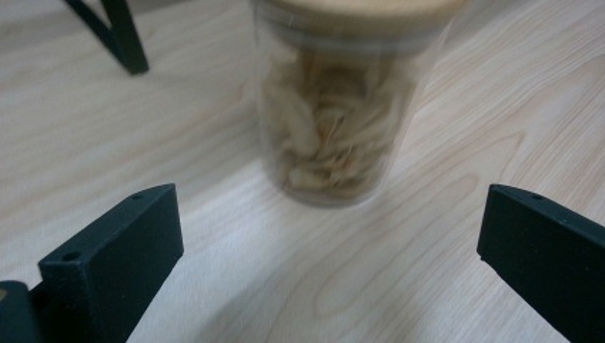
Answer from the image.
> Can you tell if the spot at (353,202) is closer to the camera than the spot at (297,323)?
no
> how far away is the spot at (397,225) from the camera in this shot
6.7 inches
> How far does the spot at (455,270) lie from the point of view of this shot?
6.2 inches
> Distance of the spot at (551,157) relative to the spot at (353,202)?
5.7 inches
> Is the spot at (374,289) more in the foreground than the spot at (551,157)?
yes
